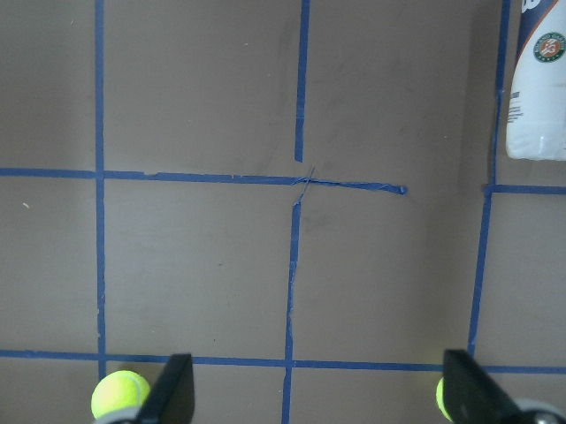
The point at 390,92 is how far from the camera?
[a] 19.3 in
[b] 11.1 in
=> [a] 19.3 in
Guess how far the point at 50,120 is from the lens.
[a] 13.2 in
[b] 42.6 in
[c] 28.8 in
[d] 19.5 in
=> [d] 19.5 in
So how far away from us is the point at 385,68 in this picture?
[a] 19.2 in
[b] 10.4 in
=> [a] 19.2 in
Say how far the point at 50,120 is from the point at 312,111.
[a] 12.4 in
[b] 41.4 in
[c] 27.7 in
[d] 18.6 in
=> [a] 12.4 in
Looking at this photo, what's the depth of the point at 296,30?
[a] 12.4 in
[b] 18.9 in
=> [b] 18.9 in
